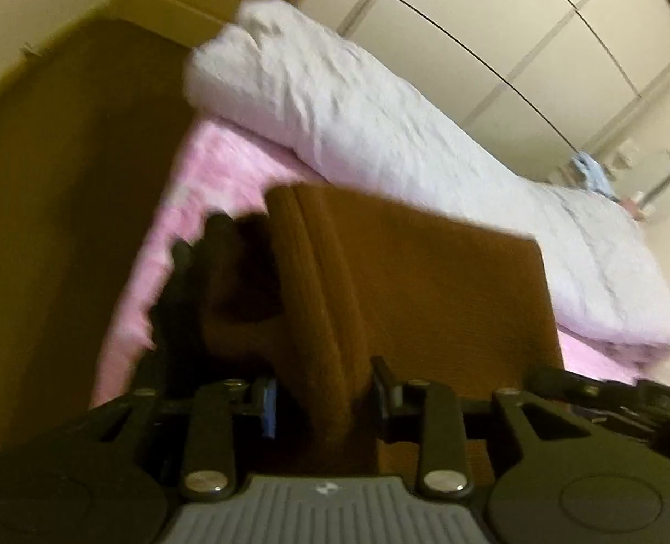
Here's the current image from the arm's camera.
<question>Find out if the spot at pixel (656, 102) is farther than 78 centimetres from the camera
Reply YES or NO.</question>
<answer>YES</answer>
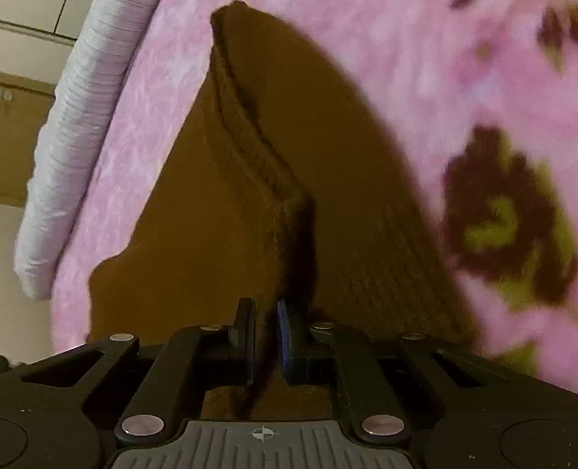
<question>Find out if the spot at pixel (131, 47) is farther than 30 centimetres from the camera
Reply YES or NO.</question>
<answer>YES</answer>
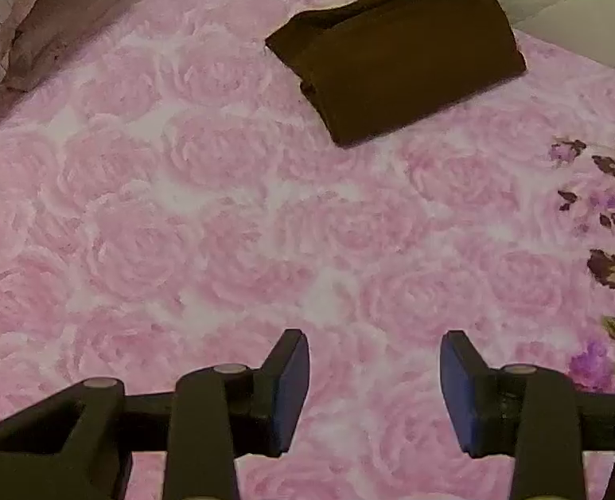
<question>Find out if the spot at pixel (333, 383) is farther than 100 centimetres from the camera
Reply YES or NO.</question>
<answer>NO</answer>
